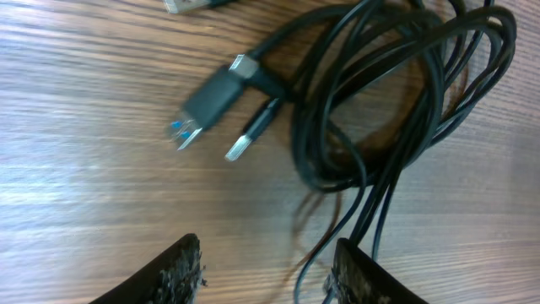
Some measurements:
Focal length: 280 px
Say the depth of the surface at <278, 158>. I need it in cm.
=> ~14.7cm.
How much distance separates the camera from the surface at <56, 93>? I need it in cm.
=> ~10.3cm.
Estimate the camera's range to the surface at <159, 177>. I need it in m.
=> ~0.133m.
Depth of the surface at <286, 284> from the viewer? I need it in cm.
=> ~20.6cm.
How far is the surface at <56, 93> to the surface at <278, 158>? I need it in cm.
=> ~10.0cm.
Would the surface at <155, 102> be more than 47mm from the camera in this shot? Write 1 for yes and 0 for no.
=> 1
